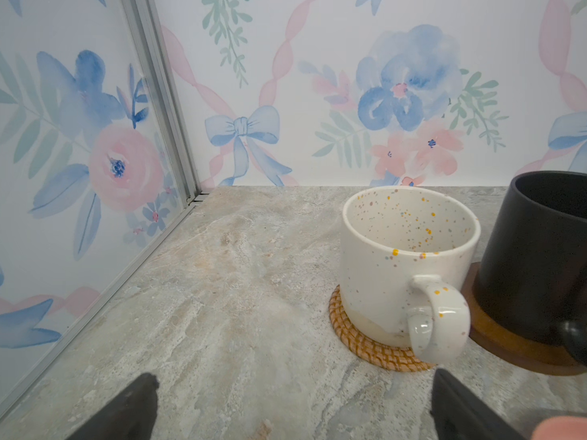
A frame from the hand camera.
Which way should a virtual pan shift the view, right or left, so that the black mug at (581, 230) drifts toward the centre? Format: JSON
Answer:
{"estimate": "right"}
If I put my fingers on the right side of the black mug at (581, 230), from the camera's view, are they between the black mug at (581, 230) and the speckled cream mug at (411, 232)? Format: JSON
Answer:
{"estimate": "no"}
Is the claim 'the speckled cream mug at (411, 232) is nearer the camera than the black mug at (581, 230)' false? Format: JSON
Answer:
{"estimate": "yes"}
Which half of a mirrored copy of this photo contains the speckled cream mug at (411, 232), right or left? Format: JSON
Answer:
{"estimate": "left"}
